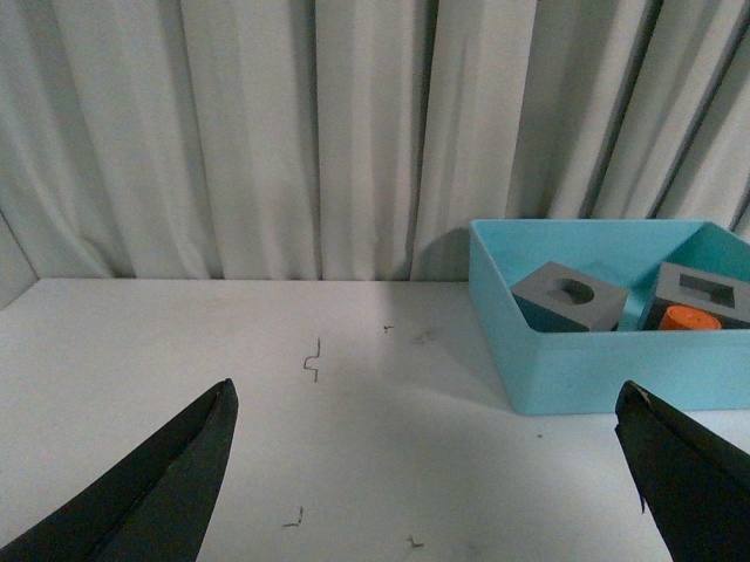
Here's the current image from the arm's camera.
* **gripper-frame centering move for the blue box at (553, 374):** 14.7 centimeters to the right and 19.8 centimeters down.
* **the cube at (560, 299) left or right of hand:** Right.
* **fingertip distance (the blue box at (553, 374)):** 34.1 centimeters.
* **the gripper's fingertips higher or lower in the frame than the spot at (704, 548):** Higher.
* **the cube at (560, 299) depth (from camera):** 46.6 centimeters.
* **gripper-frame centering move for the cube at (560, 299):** 17.7 centimeters to the right and 17.3 centimeters down.
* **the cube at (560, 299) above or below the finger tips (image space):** Above.
